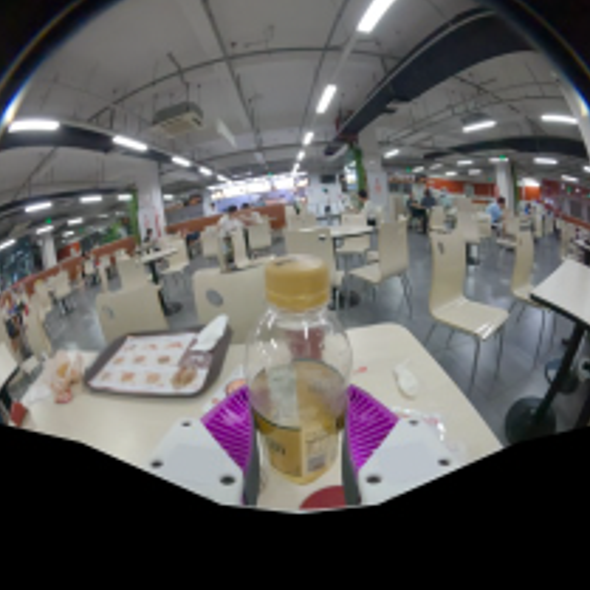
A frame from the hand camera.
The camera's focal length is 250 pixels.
How far back from the lens is the tray at (x=159, y=359)? Answer: That's 0.54 metres.
How far back from the lens is pixel (x=424, y=105)? Answer: That's 3.60 metres.
How far back from the lens is pixel (x=230, y=88)? Answer: That's 3.04 metres.
How far back from the lens is the light table at (x=153, y=427)? Answer: That's 0.34 metres.
How far back from the lens is pixel (x=495, y=207)? Answer: That's 3.30 metres.
How far back from the lens is pixel (x=196, y=173)? Answer: That's 6.76 metres.
How far away does pixel (x=218, y=249) sit from the point where this was shot? Answer: About 3.38 metres.
Depth reading at pixel (x=419, y=362)? Answer: Roughly 0.43 metres.
